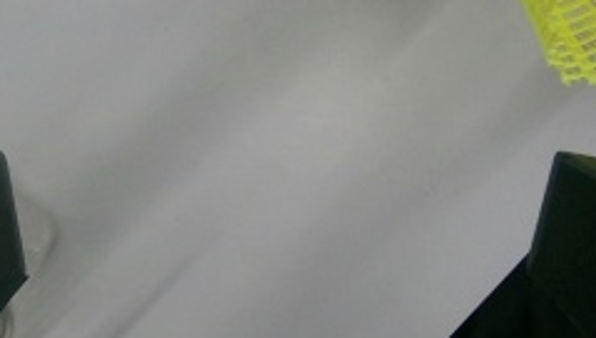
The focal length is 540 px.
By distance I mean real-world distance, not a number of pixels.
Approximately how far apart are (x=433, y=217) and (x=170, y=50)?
0.390ft

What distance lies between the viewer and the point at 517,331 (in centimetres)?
28.9

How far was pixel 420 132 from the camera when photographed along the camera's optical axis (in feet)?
0.689

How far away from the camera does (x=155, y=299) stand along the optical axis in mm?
189

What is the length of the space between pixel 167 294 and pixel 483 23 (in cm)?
15.5

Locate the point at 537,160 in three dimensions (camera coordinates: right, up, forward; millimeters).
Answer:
(97, 3, 227)

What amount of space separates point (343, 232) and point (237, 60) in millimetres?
75

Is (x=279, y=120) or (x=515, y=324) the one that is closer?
(x=279, y=120)

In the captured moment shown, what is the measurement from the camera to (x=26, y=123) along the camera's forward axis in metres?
0.168

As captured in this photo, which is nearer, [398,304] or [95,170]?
[95,170]

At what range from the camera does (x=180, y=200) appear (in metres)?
0.186

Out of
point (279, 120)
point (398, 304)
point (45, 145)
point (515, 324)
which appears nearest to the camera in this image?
point (45, 145)

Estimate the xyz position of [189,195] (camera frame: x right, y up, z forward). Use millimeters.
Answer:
(-38, -9, 187)

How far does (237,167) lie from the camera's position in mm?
191

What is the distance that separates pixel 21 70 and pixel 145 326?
0.319 feet

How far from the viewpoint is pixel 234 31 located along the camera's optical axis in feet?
0.603

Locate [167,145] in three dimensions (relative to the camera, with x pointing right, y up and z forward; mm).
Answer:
(-45, 8, 182)

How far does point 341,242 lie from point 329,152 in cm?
3.5

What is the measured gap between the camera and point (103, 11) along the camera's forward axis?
171mm

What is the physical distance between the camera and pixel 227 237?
193 millimetres

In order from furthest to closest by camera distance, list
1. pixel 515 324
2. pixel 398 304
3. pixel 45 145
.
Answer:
pixel 515 324 > pixel 398 304 > pixel 45 145

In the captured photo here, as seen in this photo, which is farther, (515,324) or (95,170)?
(515,324)

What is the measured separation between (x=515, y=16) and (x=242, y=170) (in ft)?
0.392
